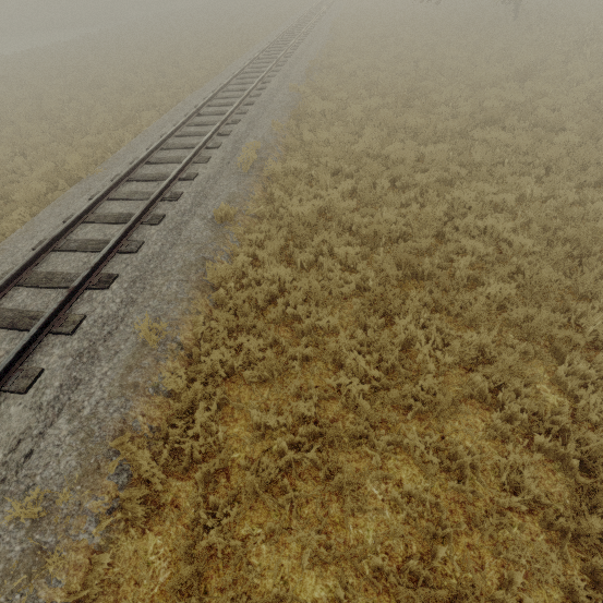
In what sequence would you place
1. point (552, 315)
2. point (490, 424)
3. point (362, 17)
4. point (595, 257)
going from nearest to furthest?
1. point (490, 424)
2. point (552, 315)
3. point (595, 257)
4. point (362, 17)

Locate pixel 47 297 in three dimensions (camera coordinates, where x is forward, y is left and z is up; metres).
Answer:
(6.35, 4.70, 0.08)

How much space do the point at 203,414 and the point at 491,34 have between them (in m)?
25.9

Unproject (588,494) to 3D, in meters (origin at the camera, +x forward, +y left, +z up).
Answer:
(4.00, -3.20, -2.16)

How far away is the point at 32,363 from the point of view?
17.3 feet

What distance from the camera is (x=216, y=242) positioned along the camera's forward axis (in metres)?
7.55

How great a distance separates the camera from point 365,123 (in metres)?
12.5

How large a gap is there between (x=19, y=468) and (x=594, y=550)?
6.38 metres

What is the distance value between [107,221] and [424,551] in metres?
8.54

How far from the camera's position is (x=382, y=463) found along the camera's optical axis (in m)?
4.58

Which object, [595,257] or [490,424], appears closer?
[490,424]

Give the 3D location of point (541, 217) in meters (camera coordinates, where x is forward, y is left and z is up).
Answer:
(7.54, -5.11, 1.80)

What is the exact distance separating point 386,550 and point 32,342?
5.80 metres

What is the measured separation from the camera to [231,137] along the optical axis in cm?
1144

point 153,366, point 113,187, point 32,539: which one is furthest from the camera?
point 113,187

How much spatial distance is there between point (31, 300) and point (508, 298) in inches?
338

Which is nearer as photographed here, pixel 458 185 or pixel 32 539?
pixel 32 539

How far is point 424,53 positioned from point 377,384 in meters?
20.3

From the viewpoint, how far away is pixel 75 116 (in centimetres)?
1508

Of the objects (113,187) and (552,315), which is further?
(113,187)

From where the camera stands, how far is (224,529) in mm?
3865

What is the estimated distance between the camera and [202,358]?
208 inches
